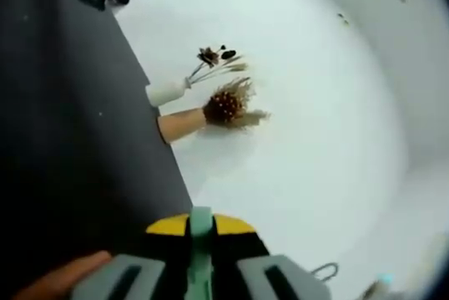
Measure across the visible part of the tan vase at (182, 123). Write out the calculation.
True size: about 6.9 cm
Edges: (178, 112), (186, 134)
Size in the image = sqrt((186 - 178)^2 + (134 - 112)^2) = 23 px
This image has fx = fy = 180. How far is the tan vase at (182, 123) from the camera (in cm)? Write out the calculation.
Distance = focal length * true size / size in the image = 180 * 6.9 / 23 = 54.0 cm
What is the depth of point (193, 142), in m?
0.644
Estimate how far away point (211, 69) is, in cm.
51.6
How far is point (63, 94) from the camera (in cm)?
9.5
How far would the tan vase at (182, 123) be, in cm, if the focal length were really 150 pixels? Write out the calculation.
Distance = focal length * true size / size in the image = 150 * 6.9 / 23 = 45.0 cm
